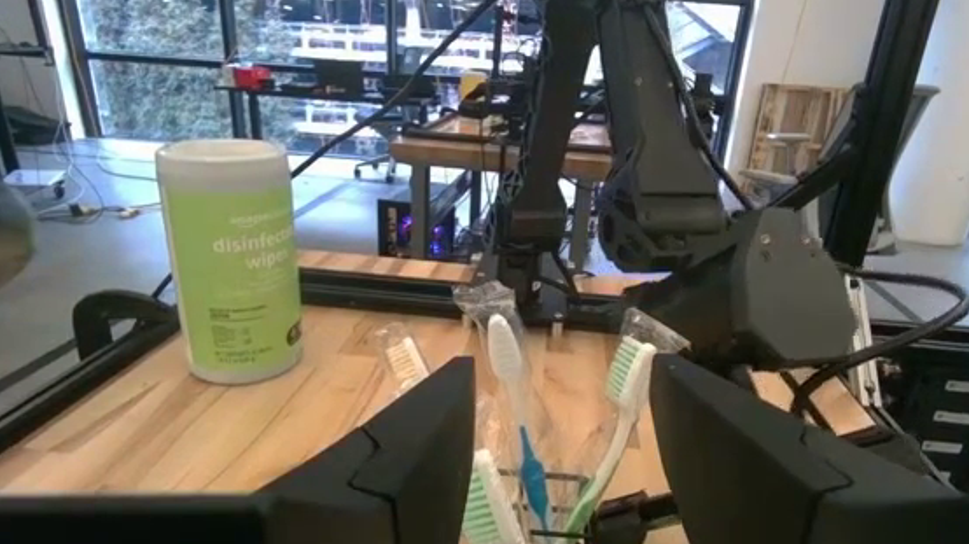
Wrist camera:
(1) On which side, left or right, of the fingers is the toothbrush at 504,352?
Solution: left
(2) What's the remaining forward stroke to the toothbrush at 504,352 (cm)? Leave out the unit.
Solution: 13.1
